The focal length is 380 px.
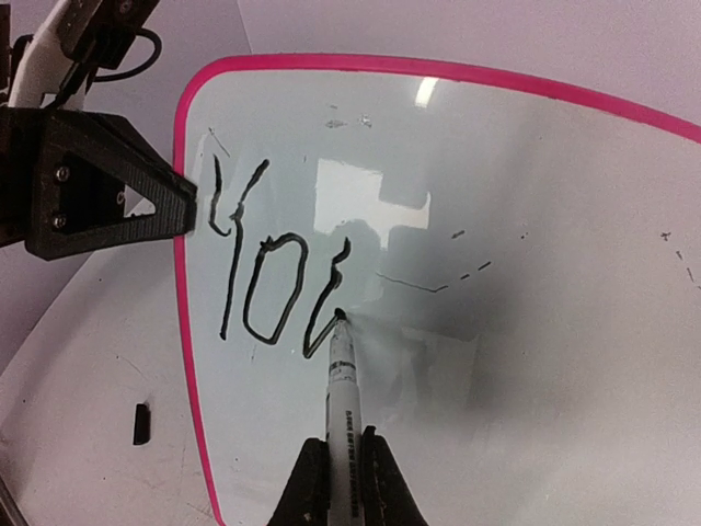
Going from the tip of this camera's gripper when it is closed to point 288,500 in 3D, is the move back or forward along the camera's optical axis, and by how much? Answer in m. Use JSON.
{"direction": "back", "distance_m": 0.029}

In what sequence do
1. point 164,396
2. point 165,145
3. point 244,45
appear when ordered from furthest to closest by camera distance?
point 244,45 > point 165,145 > point 164,396

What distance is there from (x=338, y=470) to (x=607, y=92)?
488 millimetres

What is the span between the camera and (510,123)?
0.342 feet

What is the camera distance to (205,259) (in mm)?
153

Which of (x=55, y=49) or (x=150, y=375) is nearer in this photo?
(x=55, y=49)

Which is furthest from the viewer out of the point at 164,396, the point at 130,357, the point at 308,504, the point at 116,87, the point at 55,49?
the point at 116,87

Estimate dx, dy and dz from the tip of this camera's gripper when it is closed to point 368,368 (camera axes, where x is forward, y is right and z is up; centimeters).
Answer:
(5.1, 0.8, 1.0)

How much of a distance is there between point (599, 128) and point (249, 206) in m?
0.127

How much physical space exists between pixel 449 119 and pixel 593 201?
54 millimetres

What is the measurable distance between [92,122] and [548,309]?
19.4 cm

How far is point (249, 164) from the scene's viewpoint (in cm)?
13.5

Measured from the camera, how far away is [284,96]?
123 millimetres

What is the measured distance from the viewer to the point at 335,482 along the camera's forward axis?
7.2 cm

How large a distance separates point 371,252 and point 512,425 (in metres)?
0.090

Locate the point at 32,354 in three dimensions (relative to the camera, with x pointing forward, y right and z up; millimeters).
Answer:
(381, -419, -120)

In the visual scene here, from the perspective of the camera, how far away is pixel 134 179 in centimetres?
13.2

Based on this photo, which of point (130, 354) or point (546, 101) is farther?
point (130, 354)

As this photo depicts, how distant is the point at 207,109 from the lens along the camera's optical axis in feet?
0.433

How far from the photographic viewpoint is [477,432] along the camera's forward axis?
0.451 feet

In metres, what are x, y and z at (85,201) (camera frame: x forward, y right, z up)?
(0.147, -0.120, 0.030)

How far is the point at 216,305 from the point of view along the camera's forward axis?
15.8cm

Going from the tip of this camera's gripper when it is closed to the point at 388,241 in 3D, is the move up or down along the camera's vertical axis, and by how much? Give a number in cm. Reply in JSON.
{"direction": "up", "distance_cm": 5.9}

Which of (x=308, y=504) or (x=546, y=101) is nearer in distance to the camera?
(x=308, y=504)

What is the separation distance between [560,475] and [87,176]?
25.3 cm

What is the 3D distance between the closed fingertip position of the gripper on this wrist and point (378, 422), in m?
0.060

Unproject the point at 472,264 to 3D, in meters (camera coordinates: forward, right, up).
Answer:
(0.121, 0.043, 0.000)
